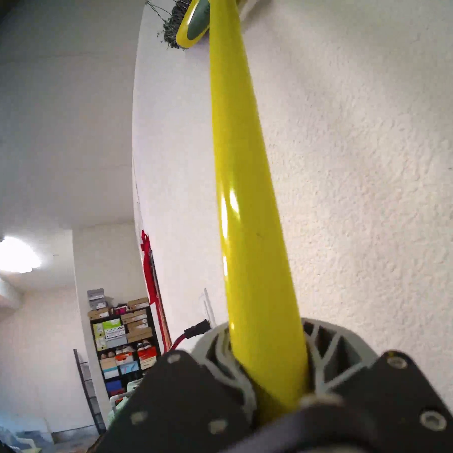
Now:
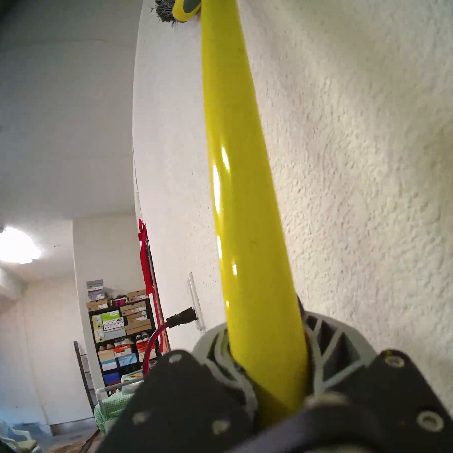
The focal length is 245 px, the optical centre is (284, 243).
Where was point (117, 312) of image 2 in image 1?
[118, 320]
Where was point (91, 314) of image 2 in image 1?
[93, 322]
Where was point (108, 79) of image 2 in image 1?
[108, 92]
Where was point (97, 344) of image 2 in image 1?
[99, 352]
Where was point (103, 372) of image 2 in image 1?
[106, 380]
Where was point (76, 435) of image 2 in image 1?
[78, 443]
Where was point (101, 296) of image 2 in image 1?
[101, 304]
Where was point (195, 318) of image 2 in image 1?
[208, 328]
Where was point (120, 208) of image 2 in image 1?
[121, 218]
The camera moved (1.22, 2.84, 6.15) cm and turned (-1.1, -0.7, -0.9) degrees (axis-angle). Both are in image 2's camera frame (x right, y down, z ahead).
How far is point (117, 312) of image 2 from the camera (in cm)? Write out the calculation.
Same point in image 1: (118, 320)
Lens distortion: too large to triangulate
Estimated depth ≈ 266.8 cm
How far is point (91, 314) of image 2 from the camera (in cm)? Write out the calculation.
Same point in image 1: (93, 322)
Lens distortion: too large to triangulate
Estimated depth ≈ 254.7 cm
